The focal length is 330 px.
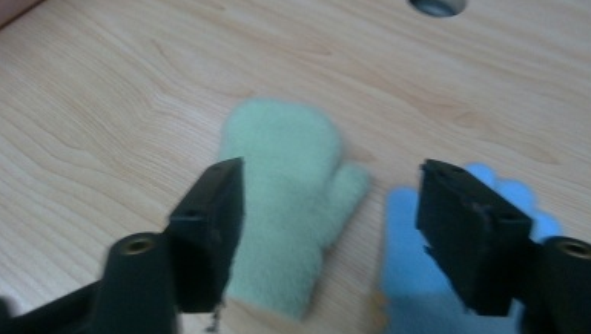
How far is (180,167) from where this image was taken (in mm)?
204

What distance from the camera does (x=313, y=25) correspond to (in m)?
0.26

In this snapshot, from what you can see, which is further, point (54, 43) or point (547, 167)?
point (54, 43)

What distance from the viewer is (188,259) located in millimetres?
73

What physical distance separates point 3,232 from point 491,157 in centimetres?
28.9

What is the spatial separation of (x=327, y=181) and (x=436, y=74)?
0.414ft

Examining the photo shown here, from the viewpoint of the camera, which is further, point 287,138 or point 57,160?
point 57,160

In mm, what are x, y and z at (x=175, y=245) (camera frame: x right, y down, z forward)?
(-26, 17, 72)

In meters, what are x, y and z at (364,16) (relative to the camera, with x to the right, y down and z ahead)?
(0.055, -0.121, 0.266)

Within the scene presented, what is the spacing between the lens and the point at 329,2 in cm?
27.5

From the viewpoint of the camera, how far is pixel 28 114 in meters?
0.23

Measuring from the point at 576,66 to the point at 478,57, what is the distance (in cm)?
6.9

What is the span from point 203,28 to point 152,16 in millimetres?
46

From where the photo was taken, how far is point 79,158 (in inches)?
8.22

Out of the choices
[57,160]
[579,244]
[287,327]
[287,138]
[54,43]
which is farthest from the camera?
[54,43]

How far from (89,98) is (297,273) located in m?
0.19

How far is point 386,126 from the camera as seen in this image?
0.22 metres

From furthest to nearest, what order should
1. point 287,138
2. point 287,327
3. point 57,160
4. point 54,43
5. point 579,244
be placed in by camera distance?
point 54,43, point 57,160, point 287,138, point 287,327, point 579,244

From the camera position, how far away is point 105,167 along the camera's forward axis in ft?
0.67

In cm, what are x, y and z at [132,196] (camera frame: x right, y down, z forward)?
(-9.5, 1.8, 19.6)

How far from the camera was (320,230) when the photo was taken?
16.7 centimetres

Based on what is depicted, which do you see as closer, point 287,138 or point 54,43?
point 287,138

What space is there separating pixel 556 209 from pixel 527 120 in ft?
0.21
